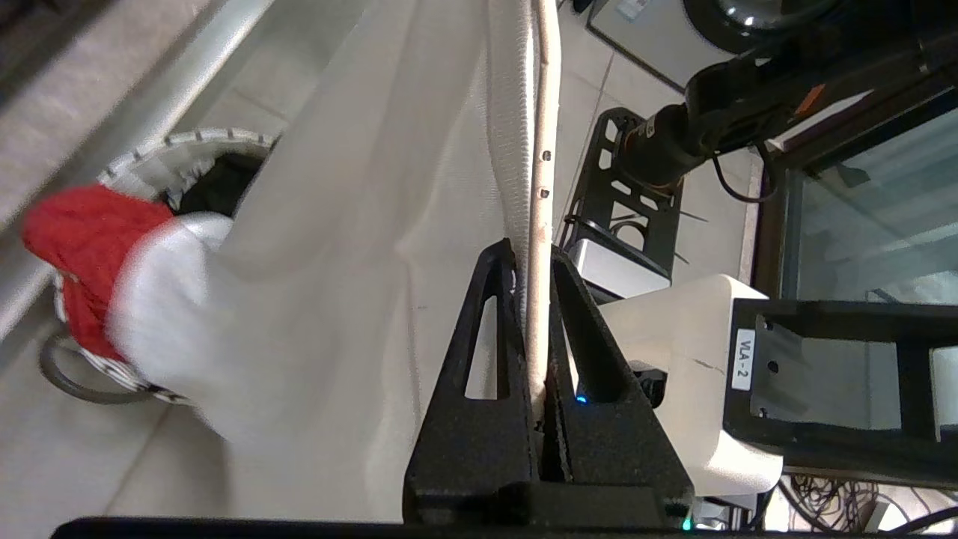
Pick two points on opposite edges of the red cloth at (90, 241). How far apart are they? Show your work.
True size ≈ 14.7 cm
Edge pixels: (67, 315), (108, 189)
Size in pixels = √((108 − 67)² + (315 − 189)²) = 133 px
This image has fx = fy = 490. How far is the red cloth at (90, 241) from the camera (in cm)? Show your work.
Distance = focal length × true size ÷ size in pixels = 490 × 14.7 ÷ 133 = 54.2 cm
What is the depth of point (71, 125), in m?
0.642
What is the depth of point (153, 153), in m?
0.606
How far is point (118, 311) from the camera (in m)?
0.516
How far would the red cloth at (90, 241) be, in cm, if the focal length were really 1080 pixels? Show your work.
Distance = focal length × true size ÷ size in pixels = 1080 × 14.7 ÷ 133 = 119.4 cm
